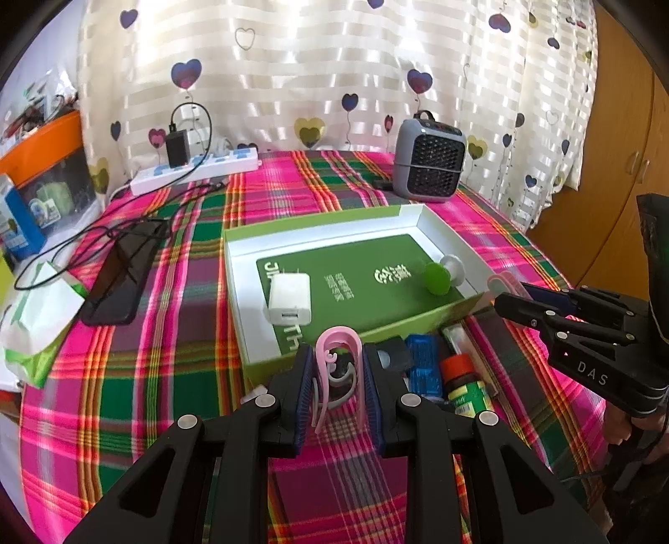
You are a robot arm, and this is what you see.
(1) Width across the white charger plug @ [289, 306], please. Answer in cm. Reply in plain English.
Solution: A gripper closing on the white charger plug @ [289, 306] needs an opening of about 3.1 cm.
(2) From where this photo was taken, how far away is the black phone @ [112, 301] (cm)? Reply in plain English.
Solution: Along the camera's viewing axis, the black phone @ [112, 301] is 18.5 cm out.
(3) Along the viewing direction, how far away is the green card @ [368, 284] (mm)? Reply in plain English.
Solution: From the viewpoint of this photo, the green card @ [368, 284] is 241 mm away.
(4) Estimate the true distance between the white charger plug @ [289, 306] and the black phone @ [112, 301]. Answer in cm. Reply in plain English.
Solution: The Euclidean distance from the white charger plug @ [289, 306] to the black phone @ [112, 301] measures 18.6 cm.
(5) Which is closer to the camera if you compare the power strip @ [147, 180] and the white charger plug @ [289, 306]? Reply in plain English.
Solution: The nearer to the camera, of the power strip @ [147, 180] and the white charger plug @ [289, 306], is the white charger plug.
